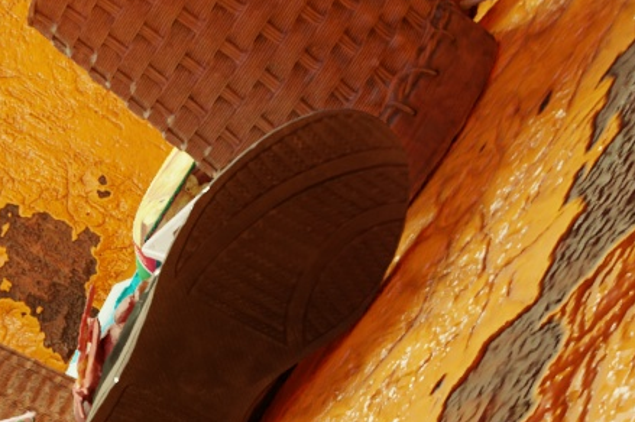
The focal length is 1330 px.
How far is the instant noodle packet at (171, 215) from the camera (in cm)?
125.3
